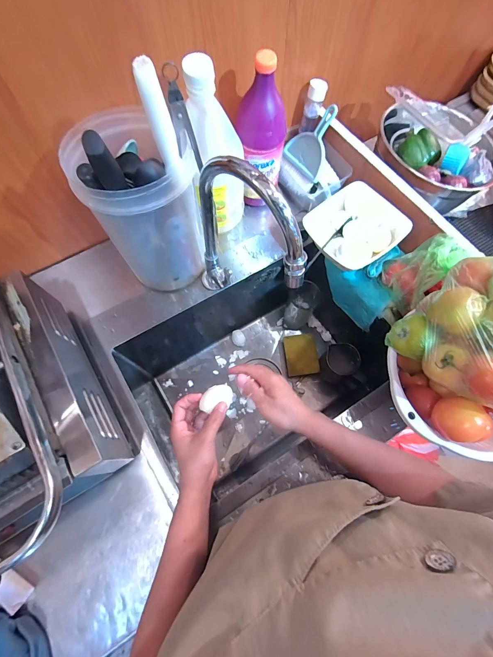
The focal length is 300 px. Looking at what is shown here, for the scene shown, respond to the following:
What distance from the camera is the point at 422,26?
0.624 m

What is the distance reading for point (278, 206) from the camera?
297mm

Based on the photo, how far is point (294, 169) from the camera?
632mm

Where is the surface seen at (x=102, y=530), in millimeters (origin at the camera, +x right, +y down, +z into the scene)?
(-204, 288, 421)

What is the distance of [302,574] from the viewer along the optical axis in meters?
0.197

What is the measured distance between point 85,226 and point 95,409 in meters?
0.348

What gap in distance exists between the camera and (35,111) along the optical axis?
15.65 inches

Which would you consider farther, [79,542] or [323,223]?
[323,223]

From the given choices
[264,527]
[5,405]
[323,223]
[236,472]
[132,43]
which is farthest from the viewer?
[236,472]

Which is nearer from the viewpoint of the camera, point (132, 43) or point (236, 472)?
point (132, 43)

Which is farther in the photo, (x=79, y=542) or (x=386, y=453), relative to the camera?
(x=79, y=542)

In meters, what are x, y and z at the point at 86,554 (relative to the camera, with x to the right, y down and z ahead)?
(-0.221, 0.313, 0.409)

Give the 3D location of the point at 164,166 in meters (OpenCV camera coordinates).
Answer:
(-0.101, -0.200, 0.377)

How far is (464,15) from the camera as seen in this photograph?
0.655 metres

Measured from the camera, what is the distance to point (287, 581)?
0.644ft

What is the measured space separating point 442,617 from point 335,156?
2.248 ft

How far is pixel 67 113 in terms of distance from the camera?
1.364ft

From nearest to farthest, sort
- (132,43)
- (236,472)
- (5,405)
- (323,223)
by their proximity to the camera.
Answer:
(5,405) < (132,43) < (323,223) < (236,472)

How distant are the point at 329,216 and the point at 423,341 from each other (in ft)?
1.055

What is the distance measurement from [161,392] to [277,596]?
54.8cm

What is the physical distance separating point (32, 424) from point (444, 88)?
3.879ft

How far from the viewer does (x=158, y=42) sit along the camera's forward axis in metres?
0.408

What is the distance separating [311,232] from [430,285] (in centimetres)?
23.4
